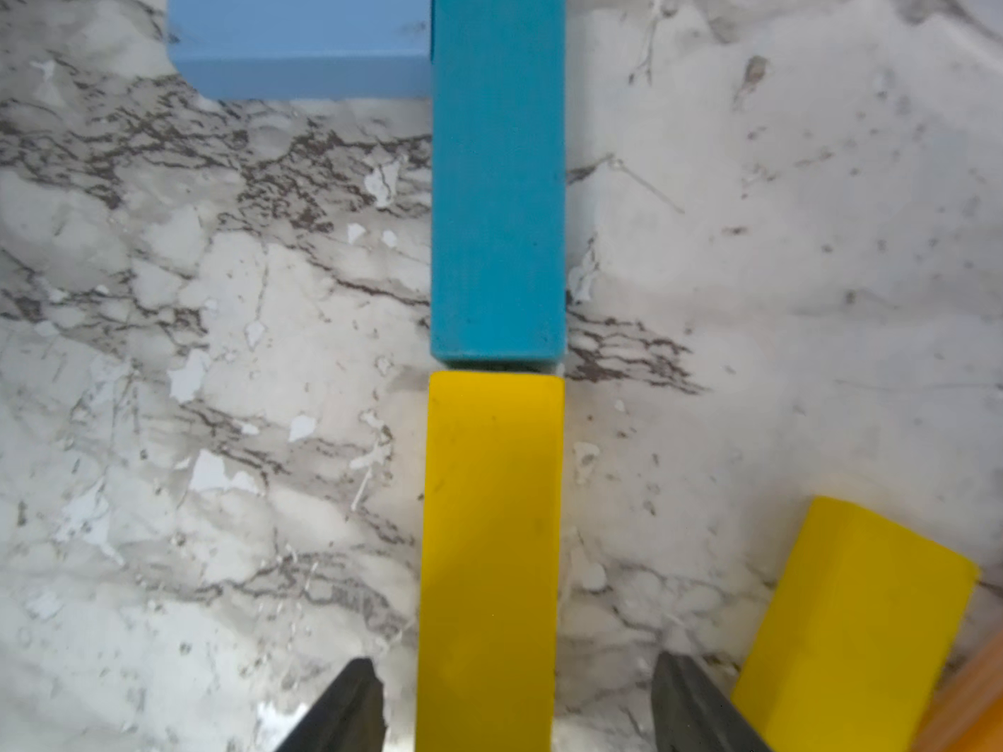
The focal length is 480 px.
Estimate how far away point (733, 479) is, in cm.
11.6
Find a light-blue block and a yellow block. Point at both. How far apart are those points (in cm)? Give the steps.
Light-blue block: pixel (275, 49), depth ~ 10.6 cm
Yellow block: pixel (492, 473), depth ~ 10.3 cm
Difference across the image ~ 10.1 cm
Depth difference = 10.6 - 10.3 = 0.3 cm
Total distance = sqrt(difference across the image**2 + depth difference**2) = sqrt(10.1**2 + 0.3**2) = 10.1 cm
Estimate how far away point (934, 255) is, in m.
0.12
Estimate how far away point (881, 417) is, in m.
0.12
